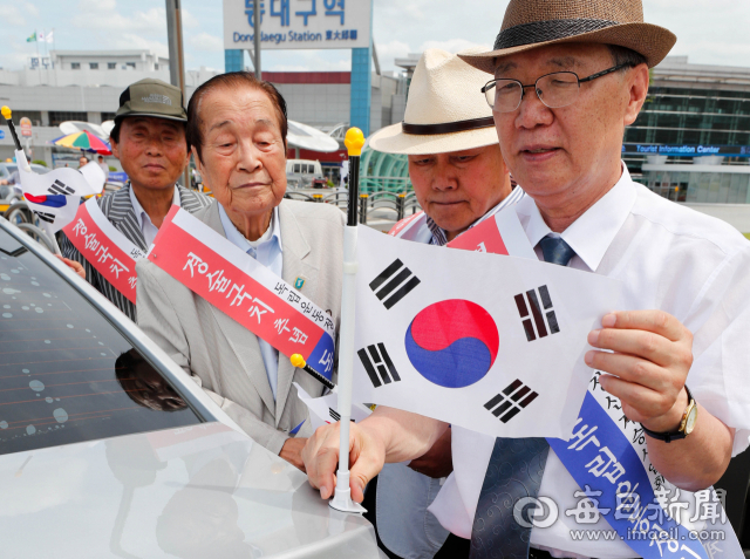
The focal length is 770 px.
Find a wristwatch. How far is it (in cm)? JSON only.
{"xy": [683, 423], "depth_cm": 101.2}
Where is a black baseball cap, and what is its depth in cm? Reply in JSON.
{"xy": [151, 101], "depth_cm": 206.4}
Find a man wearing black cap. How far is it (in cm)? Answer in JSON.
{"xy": [147, 172], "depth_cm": 208.8}
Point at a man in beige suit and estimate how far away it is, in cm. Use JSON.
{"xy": [267, 238], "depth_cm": 163.3}
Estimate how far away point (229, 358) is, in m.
1.506
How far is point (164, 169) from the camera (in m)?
2.108
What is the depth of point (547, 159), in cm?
113.4
